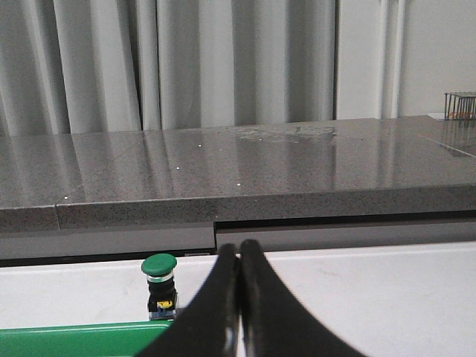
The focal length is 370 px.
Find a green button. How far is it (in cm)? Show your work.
Location: (159, 264)
Edges: (141, 269), (176, 260)
Size in pixels = sqrt((176 - 141)^2 + (269 - 260)^2) = 36 px
Actual size ≈ 3.8 cm
Depth = focal length * actual size / size in pixels = 370 * 3.8 / 36 = 39.1 cm
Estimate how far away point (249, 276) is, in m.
0.090
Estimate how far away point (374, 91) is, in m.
1.109
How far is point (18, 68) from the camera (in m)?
1.100
